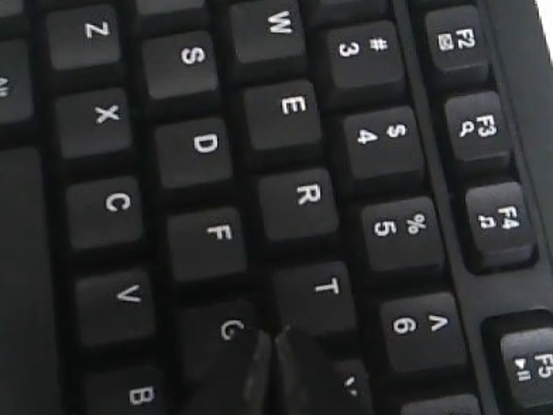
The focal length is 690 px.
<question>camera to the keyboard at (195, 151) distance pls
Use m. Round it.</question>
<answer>0.14 m.</answer>
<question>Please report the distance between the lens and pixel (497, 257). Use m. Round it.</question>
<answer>0.13 m.</answer>
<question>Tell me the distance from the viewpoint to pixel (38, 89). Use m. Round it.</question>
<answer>0.14 m.</answer>
